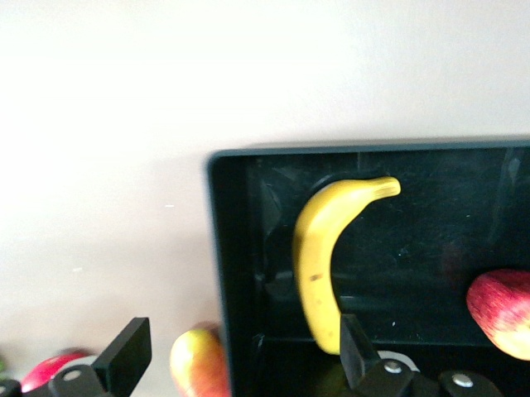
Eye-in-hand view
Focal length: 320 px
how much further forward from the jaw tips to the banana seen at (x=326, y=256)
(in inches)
5.1 in

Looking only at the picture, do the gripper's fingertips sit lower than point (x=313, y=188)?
yes

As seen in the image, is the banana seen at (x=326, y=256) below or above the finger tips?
above

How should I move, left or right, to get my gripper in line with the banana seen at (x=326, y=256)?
right

